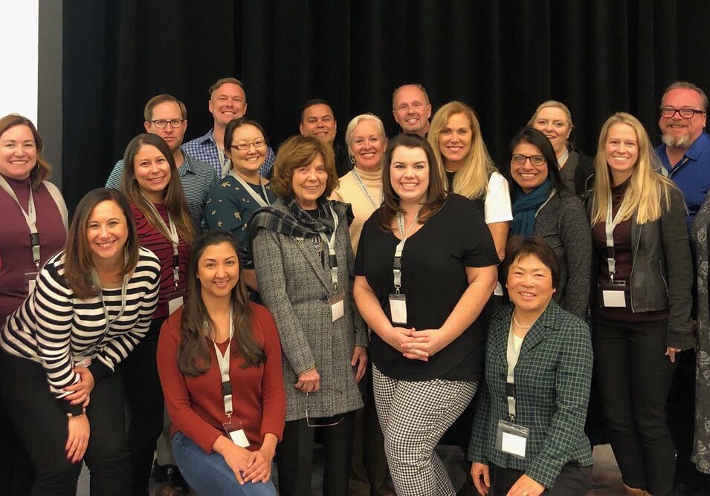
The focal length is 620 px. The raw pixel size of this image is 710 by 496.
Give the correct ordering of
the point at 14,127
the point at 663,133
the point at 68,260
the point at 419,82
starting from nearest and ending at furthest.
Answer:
the point at 68,260 → the point at 14,127 → the point at 663,133 → the point at 419,82

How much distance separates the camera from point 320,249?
2.33 metres

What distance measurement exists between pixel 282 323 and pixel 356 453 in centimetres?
86

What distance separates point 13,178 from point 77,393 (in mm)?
977

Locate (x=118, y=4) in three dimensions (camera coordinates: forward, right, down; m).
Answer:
(3.54, -1.36, -1.40)

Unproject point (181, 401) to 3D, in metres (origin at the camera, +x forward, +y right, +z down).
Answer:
(2.15, -0.61, 0.53)

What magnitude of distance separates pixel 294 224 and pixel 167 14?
6.78ft

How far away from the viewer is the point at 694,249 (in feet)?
8.42

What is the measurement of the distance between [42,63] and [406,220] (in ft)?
8.33

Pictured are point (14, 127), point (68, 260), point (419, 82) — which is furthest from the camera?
point (419, 82)

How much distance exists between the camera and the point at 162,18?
362 cm

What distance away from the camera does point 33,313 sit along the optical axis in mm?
2082

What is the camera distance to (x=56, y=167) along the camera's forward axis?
3.68m

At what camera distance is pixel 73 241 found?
2.08 m

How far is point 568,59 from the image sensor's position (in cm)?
399

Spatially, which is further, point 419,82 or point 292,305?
point 419,82

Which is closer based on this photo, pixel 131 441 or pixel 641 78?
pixel 131 441

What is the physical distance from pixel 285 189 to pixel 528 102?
7.37 ft

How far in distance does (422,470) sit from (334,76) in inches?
97.6

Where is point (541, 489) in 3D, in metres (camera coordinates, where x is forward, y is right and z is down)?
(2.01, 0.61, 0.79)

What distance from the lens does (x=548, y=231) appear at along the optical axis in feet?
8.26

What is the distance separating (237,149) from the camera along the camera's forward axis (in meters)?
2.62

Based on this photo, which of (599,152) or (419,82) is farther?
(419,82)
